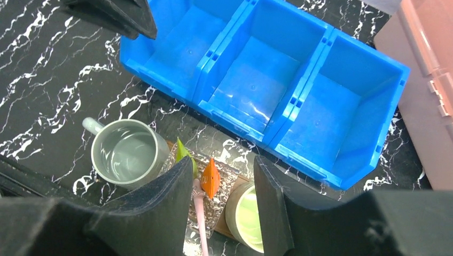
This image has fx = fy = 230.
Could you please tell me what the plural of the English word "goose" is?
Geese
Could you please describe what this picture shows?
The picture looks down on a dark, patterned surface holding a row of three joined blue bins, a grey-green mug, a cream-coloured round container and some small colourful items, with dark gripper fingers at the bottom edge.
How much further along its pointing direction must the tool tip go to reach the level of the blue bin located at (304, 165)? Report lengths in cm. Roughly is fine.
12 centimeters
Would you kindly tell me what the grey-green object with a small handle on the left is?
It is a mug.
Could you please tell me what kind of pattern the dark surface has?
The dark surface has white, marble-like veins running across it.
